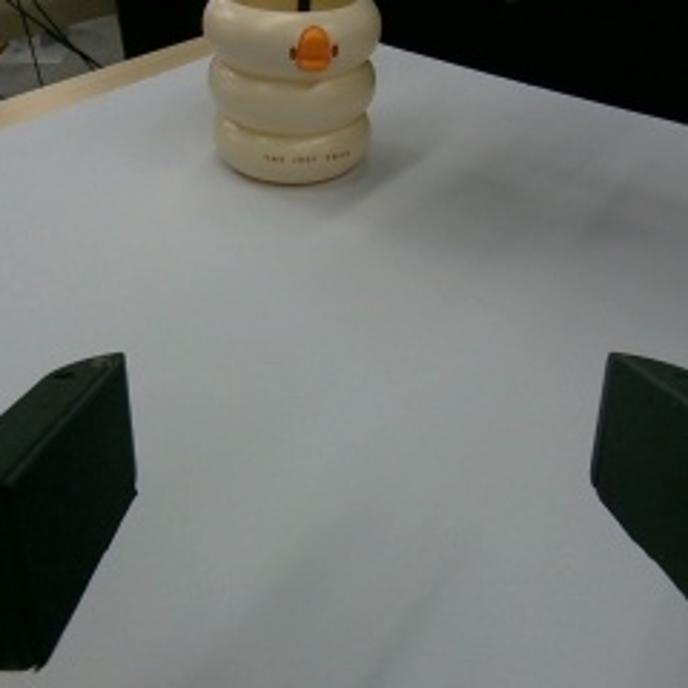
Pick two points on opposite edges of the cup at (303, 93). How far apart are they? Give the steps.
True size ≈ 9.5 cm
Edges: (213, 93), (374, 93)
Size in the image = 374 − 213 = 161 px
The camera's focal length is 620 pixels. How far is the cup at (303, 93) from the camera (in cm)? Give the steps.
Distance = focal length × true size / size in the image = 620 × 9.5 / 161 = 36.6 cm
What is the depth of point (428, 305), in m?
0.310
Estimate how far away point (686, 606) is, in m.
0.202
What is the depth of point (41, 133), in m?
0.436
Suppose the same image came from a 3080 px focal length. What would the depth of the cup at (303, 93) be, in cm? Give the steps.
Distance = focal length × true size / size in the image = 3080 × 9.5 / 161 = 181.7 cm
